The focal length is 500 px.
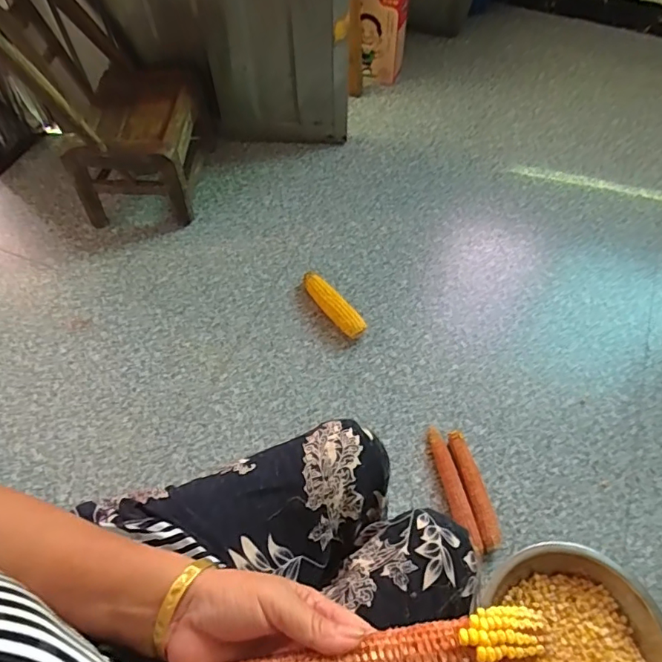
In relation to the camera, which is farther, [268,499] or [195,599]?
[268,499]

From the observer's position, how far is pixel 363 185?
4.389 ft

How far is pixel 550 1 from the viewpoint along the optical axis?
192.5cm

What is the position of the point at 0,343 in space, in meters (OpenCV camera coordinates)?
(-0.675, 0.027, 1.034)

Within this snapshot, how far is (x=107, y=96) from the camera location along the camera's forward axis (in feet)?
3.815

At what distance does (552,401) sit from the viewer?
0.989 metres

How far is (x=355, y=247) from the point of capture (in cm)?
121.2

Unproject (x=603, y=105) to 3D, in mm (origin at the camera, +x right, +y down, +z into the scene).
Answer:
(861, -711, 1579)

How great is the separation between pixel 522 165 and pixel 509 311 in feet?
1.740

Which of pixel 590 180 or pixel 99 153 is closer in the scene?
pixel 99 153

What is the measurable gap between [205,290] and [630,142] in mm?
1306

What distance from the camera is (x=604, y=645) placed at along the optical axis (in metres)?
0.732

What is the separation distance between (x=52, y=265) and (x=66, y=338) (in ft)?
0.710

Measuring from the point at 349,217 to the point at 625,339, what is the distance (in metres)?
0.694

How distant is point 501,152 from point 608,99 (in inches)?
19.17

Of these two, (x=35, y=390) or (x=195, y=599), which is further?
(x=35, y=390)

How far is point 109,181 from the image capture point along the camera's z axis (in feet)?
3.652

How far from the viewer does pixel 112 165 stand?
3.518 ft

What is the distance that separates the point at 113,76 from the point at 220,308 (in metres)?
0.571

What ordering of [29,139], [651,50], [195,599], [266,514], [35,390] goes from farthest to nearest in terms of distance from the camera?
[651,50] → [29,139] → [35,390] → [266,514] → [195,599]

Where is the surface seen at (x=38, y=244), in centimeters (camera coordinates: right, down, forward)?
(-68.2, -20.1, 118.7)

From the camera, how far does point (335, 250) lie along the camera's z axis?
120.8 centimetres

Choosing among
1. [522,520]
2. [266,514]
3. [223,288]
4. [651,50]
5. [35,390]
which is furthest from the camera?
[651,50]
